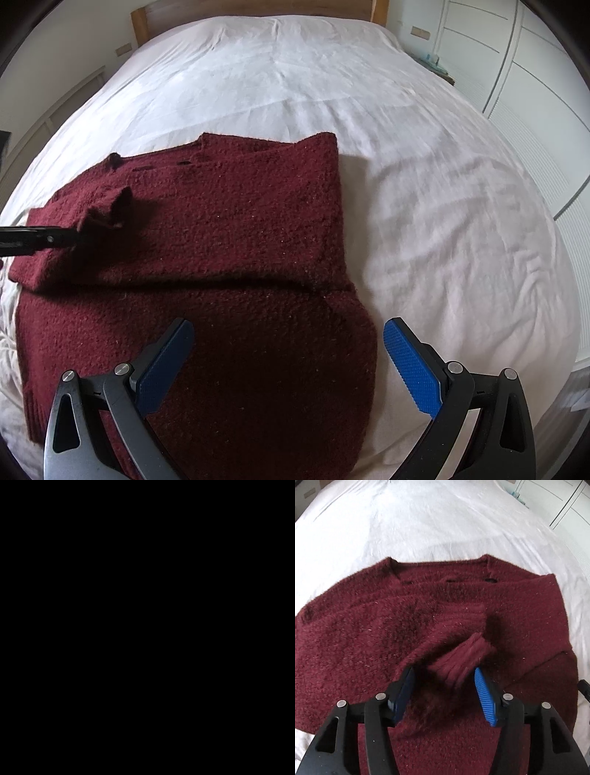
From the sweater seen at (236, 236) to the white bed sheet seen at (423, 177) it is ten inches.
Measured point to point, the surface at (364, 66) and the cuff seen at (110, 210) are twenty-nine inches apart.
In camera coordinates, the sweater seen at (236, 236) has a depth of eight inches.
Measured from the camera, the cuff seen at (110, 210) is seven inches away.
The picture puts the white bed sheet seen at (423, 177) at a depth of ten inches.
